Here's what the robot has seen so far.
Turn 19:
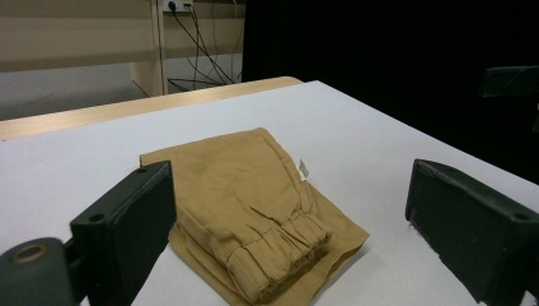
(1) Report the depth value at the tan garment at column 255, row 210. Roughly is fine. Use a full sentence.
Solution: The tan garment at column 255, row 210 is at a depth of 0.29 m.
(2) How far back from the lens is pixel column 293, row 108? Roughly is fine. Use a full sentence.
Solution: The depth of pixel column 293, row 108 is 0.56 m.
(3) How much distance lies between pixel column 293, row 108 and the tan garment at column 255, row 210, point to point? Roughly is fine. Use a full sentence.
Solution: Going straight from pixel column 293, row 108 to the tan garment at column 255, row 210 covers 0.32 m.
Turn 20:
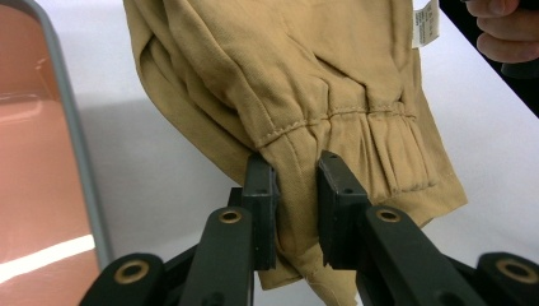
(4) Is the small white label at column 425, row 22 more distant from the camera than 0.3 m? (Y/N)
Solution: N.
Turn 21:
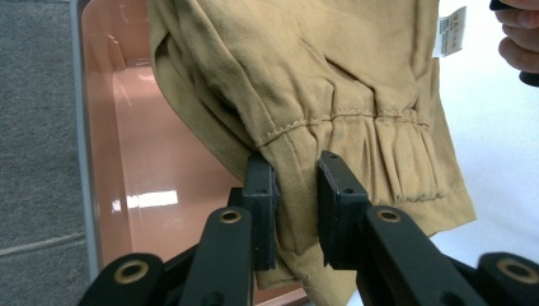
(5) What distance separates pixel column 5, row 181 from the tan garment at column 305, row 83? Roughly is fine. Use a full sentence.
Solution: The direct distance between pixel column 5, row 181 and the tan garment at column 305, row 83 works out to 1.04 m.
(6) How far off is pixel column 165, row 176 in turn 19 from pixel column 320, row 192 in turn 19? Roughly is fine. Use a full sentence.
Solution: The segment joining pixel column 320, row 192 in turn 19 and pixel column 165, row 176 in turn 19 has a length of 0.30 m.
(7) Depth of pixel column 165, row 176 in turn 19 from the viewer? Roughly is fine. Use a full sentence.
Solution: The camera's distance to pixel column 165, row 176 in turn 19 comes out to 0.08 m.
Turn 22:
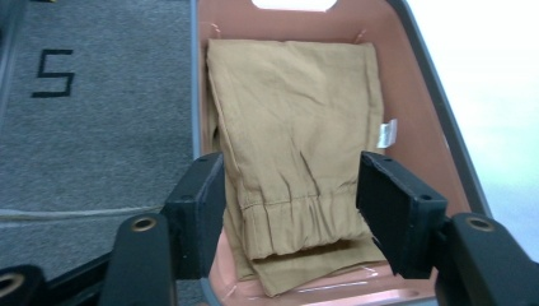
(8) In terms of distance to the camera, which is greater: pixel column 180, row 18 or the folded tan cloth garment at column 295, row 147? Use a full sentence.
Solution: For pixel column 180, row 18 versus the folded tan cloth garment at column 295, row 147, the deeper object is pixel column 180, row 18.
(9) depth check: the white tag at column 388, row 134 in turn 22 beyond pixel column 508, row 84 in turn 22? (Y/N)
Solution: N.
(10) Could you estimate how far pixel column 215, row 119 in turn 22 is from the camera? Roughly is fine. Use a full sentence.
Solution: Pixel column 215, row 119 in turn 22 sits 0.24 m from the camera.
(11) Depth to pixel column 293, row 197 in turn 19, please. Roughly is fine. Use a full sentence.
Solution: The camera sees pixel column 293, row 197 in turn 19 at a depth of 0.31 m.
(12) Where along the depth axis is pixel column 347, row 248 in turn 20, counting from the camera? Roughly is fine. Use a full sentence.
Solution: Measured from the camera, pixel column 347, row 248 in turn 20 is 0.08 m away.
